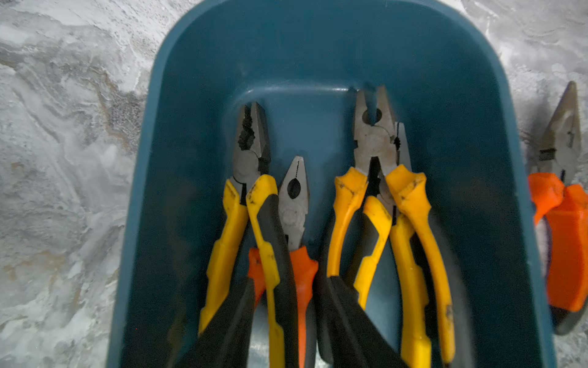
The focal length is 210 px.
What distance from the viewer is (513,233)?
8.5 cm

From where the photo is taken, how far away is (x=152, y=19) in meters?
0.172

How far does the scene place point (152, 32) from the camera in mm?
170

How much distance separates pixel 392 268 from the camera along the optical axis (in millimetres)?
142

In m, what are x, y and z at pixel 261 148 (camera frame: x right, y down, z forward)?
(-0.018, -0.015, 0.132)

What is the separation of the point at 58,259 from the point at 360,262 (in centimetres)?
20.1

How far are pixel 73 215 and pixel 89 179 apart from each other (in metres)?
0.025

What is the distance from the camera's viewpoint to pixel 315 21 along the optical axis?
0.115m

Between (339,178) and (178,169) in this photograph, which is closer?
(178,169)

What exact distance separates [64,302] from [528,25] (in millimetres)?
410

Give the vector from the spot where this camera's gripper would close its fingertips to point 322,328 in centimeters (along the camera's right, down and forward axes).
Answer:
(1.8, 3.1, 2.0)

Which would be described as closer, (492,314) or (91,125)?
(492,314)

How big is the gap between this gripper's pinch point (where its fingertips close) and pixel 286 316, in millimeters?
14

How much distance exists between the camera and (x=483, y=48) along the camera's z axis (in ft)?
0.319

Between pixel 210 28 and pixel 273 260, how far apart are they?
11.9cm

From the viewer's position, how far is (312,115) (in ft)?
0.515

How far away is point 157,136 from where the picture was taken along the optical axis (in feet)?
0.301

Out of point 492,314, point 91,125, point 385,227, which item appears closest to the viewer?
point 492,314

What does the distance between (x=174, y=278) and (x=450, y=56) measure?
0.183 meters

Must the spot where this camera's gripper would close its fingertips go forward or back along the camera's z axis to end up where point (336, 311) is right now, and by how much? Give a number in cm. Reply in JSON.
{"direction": "back", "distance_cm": 1.7}

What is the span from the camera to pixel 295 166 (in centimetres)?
14.1

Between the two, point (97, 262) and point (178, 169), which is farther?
point (97, 262)

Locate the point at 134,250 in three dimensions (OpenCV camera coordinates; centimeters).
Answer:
(-6.2, 2.9, 8.2)

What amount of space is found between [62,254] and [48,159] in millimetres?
67

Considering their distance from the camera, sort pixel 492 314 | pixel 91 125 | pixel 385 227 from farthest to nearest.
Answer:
pixel 91 125 → pixel 385 227 → pixel 492 314

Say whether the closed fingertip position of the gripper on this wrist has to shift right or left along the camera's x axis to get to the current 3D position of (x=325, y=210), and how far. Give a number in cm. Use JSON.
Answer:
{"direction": "right", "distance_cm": 2.5}

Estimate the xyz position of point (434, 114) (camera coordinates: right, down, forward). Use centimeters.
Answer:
(9.0, -3.4, 12.7)
